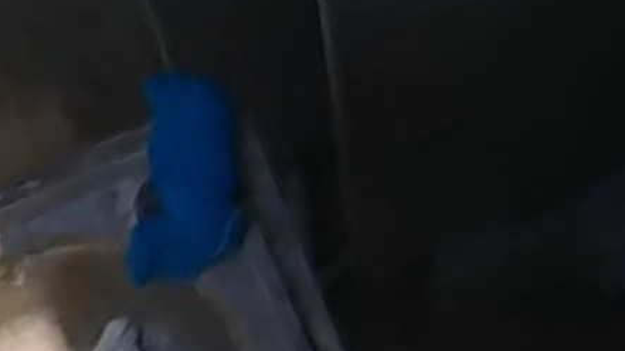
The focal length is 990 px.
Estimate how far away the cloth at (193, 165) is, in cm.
63.1
